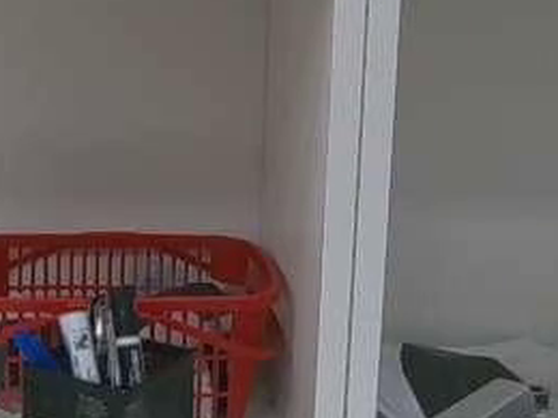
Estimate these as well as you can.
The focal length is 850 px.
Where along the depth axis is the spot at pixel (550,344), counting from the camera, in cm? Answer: Approx. 79.7 centimeters
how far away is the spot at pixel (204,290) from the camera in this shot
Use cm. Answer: Approx. 67.7 centimeters
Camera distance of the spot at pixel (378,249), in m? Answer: Approx. 0.500 meters
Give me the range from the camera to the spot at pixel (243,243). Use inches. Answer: Approx. 27.2 inches
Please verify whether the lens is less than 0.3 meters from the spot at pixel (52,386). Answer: Nope
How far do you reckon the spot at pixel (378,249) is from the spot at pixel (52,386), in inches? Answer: Approx. 7.9 inches
